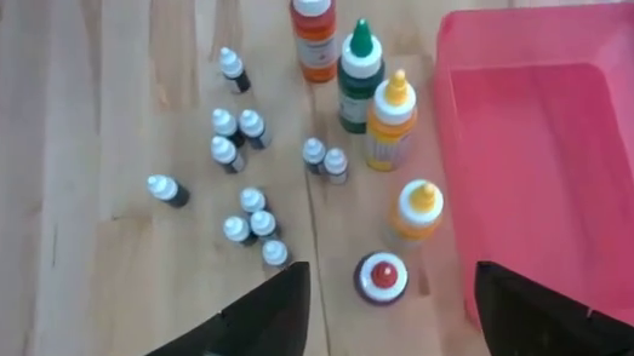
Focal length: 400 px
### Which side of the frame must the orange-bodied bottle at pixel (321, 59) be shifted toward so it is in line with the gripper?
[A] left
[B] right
[B] right

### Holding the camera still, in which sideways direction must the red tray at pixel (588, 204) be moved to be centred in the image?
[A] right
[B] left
[B] left

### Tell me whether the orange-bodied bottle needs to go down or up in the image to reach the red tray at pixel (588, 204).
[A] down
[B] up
[A] down

